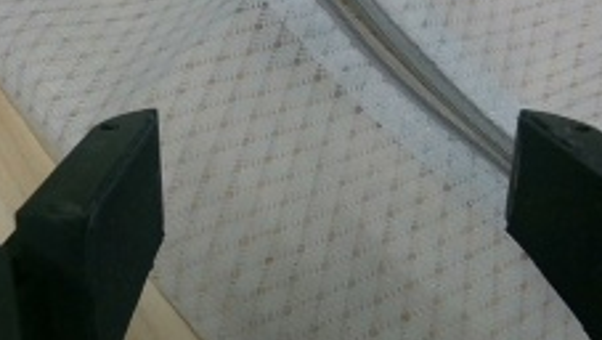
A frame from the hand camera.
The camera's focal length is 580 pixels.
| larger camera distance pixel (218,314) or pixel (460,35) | pixel (460,35) |
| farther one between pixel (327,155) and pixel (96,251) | pixel (327,155) |
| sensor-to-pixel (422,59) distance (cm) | 16 |
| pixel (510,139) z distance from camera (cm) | 15 |
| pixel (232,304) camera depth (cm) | 13 |
